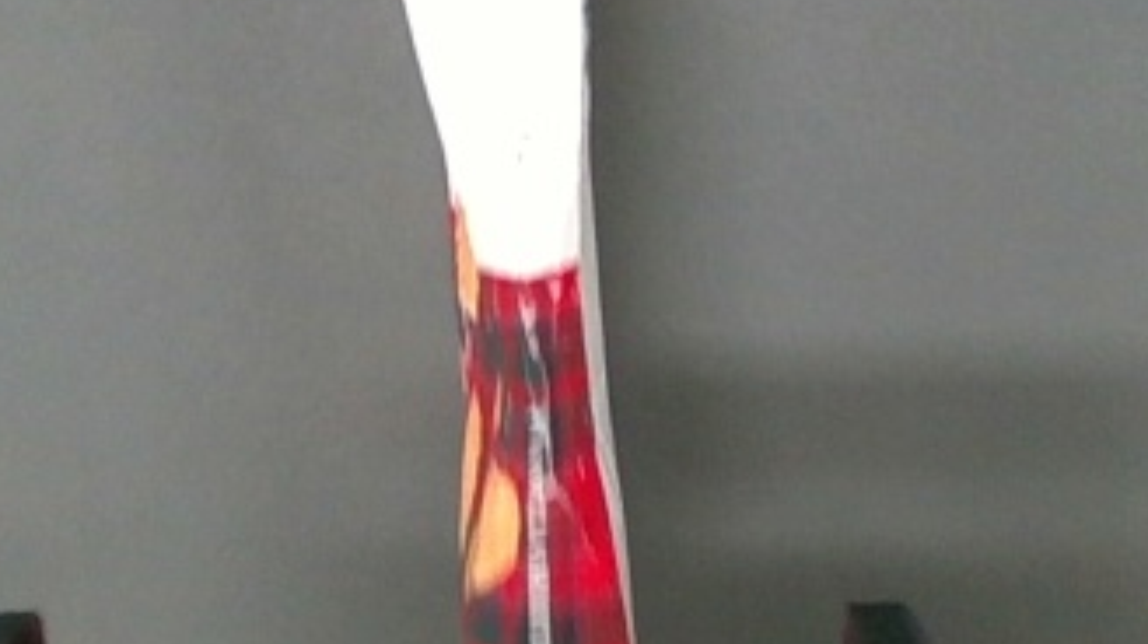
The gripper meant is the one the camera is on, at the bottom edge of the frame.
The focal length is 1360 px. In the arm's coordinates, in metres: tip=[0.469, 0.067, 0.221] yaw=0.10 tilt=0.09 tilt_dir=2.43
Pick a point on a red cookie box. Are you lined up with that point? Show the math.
Red cookie box: at (512, 337)
Where the gripper would land: (508, 379)
Offset right in the image ≈ 0.001 m
Offset up in the image ≈ 0.009 m
Image right, in the arm's axes = (cos(yaw), sin(yaw)) = (cos(0.10), sin(0.10)) = (0.995, 0.100)
Image up, in the arm's axes = (-sin(yaw), cos(yaw)) = (-0.100, 0.995)
Move = offset right * image right + offset up * image up = 0.001 * (0.995, 0.100) + 0.009 * (-0.100, 0.995) = (0.000, 0.009) m
New position = tip + move = (0.469, 0.067) + (0.000, 0.009) = (0.469, 0.076) m
Length of the move = sqrt(0.000^2 + 0.009^2) = 0.009 m
Lined up (within 0.02 m)? 0.009 < 0.02, so yes
